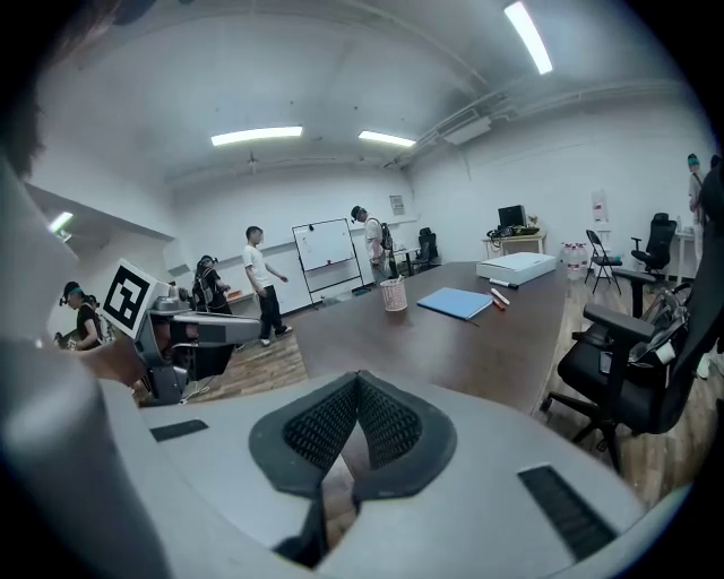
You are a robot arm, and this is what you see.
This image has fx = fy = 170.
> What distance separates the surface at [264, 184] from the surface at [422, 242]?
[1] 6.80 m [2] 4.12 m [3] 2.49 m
2
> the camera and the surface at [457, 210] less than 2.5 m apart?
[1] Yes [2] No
2
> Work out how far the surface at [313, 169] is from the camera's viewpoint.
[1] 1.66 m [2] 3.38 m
2
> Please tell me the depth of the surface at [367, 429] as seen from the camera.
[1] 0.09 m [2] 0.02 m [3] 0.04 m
1
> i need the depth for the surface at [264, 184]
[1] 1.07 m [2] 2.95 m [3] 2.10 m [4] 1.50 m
2
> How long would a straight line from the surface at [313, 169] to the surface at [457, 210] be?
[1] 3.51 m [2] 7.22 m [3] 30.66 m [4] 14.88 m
1
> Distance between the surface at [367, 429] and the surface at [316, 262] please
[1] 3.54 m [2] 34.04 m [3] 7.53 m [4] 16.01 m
1
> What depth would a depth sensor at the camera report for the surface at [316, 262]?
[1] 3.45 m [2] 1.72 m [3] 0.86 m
1
